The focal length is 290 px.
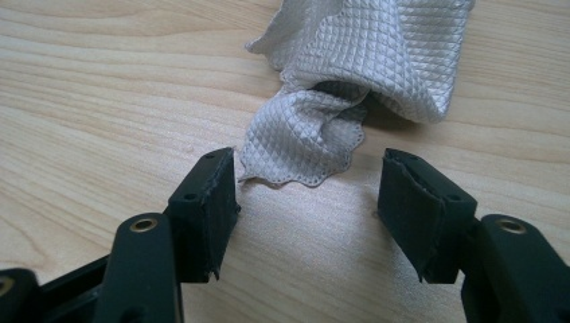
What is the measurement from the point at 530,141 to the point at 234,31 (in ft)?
0.489

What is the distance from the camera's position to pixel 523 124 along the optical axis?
0.419ft

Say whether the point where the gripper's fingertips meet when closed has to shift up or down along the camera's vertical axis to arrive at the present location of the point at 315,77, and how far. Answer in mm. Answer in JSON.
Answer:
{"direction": "up", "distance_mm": 37}

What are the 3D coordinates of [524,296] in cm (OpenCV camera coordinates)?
(3.8, 2.1, 4.6)

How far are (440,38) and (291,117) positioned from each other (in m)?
0.065

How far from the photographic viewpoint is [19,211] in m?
0.107

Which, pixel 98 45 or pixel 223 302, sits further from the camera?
pixel 98 45

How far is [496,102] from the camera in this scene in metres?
0.133

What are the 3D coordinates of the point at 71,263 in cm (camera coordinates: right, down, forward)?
(-7.2, 3.4, 9.8)

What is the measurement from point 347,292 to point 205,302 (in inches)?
1.80

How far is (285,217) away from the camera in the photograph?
0.348 ft

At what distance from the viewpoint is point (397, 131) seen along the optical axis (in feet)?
0.411

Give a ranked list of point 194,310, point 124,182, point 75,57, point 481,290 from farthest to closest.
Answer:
point 75,57
point 124,182
point 194,310
point 481,290

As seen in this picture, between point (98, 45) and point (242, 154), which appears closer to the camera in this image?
point (242, 154)

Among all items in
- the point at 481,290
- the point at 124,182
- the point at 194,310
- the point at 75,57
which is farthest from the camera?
the point at 75,57

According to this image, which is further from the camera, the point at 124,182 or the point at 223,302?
the point at 124,182

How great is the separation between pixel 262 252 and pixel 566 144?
0.440ft

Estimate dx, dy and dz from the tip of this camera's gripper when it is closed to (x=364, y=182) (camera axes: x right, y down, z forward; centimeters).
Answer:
(2.2, 0.2, 0.1)

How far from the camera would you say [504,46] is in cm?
15.3

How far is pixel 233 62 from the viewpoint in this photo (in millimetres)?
146

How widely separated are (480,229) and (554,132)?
0.102m

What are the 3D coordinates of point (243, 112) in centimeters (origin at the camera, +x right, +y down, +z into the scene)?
(-1.8, -2.2, 13.0)

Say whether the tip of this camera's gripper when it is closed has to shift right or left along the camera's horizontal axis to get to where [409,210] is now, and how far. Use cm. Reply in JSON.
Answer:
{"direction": "right", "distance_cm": 2.4}

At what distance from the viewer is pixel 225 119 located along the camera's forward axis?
0.128m

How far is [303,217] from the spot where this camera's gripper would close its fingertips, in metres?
0.015

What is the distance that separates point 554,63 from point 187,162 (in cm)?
18.4

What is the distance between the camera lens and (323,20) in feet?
0.350
